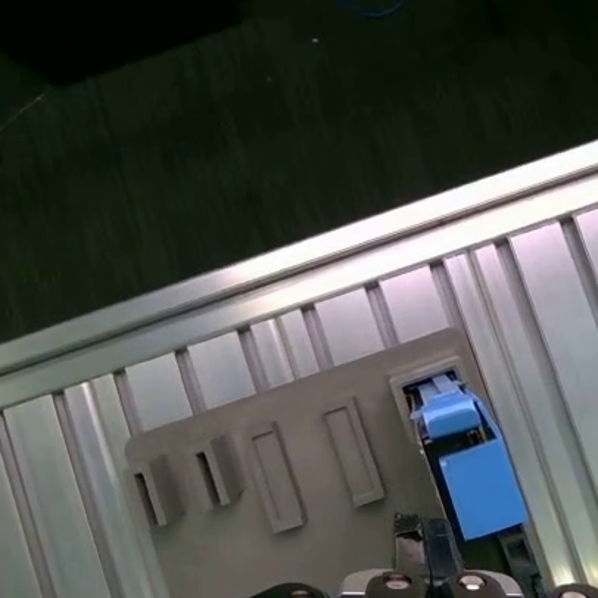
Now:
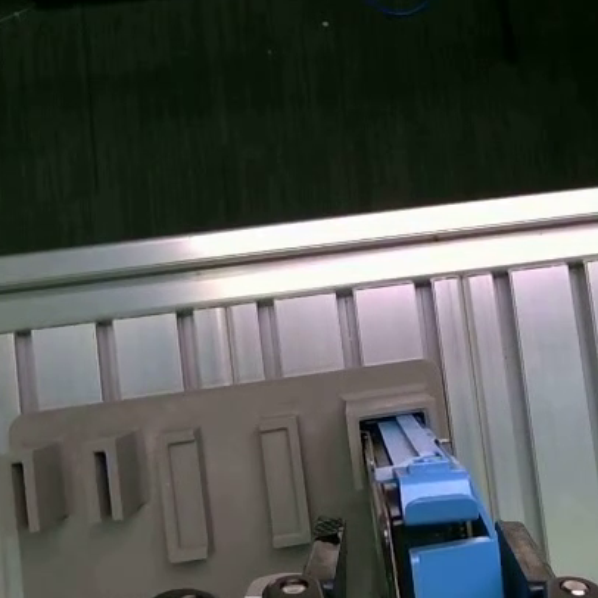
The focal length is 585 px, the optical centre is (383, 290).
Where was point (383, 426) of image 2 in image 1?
[422, 388]
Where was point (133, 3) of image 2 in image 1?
[137, 63]
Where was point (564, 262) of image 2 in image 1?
[556, 220]
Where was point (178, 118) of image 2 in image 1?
[200, 159]
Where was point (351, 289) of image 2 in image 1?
[376, 281]
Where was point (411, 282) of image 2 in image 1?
[426, 264]
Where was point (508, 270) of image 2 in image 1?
[508, 237]
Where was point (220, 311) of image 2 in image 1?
[271, 322]
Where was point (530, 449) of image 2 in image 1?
[558, 387]
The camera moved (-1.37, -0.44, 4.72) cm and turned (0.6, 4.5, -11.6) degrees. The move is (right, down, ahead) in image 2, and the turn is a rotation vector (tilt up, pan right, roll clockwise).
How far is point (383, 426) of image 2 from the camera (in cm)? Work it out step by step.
In image 1: (422, 388)
Lens distortion: small
Without the rotation = (422, 388) rotated by (-0.6, -4.5, 11.6) degrees = (355, 395)
Shift in y = 395 - 426 = -31 px
Pixels from centre = 395 - 290 = 105 px
Depth = (focal length * move down - pixels from centre * move ahead) / shift = (585 * (-0.44) - 105 * 4.72) / (-31) = (-257.4 - 495.6) / (-31) = -753 / (-31) = 24.3 cm
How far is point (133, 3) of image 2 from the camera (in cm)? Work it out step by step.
In image 1: (137, 63)
Lens distortion: small
Without the rotation = (137, 63) rotated by (-0.6, -4.5, 11.6) degrees = (135, 12)
Shift in y = 12 - 3 = 9 px, too small to triangulate
Depth: about 111.6 cm
